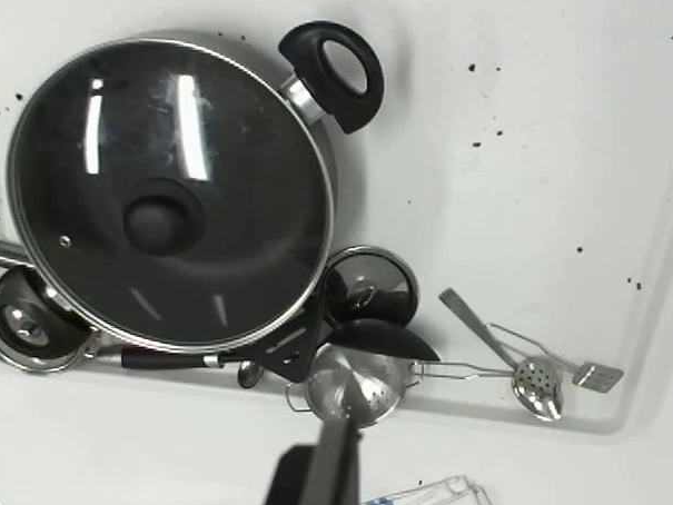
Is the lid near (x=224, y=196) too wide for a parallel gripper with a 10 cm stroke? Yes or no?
yes
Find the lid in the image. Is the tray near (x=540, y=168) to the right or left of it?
right
